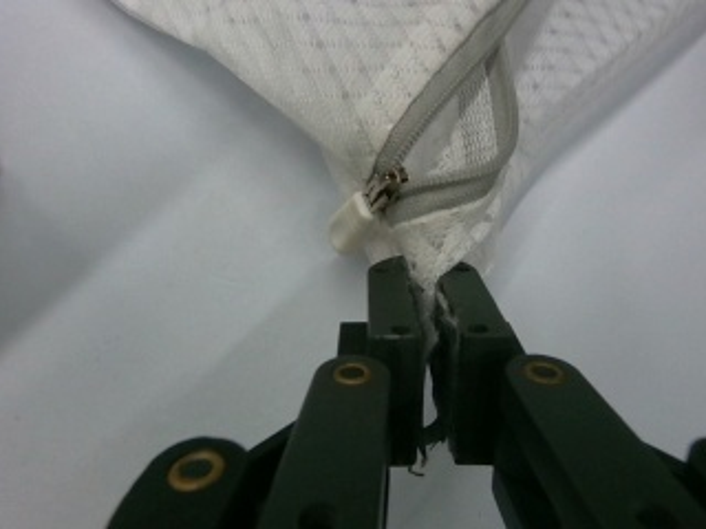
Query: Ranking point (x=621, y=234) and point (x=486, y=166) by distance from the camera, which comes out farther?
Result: Point (x=621, y=234).
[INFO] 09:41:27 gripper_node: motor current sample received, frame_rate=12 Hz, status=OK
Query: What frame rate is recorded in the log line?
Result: 12 Hz
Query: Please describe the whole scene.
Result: A dark two-jawed gripper reaches in from the bottom of the view and pinches the corner of a white mesh fabric item. The item has a grey zipper with a metal slider and a pale cover near the gripped corner. The surface behind it is plain and pale.
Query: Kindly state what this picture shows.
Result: The picture shows a dark robotic gripper holding the corner of a white mesh item with a grey zipper against a pale background.
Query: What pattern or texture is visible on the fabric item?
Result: The fabric has an open mesh texture with a diamond-like pattern.
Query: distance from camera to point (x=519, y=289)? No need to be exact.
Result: 0.13 m.
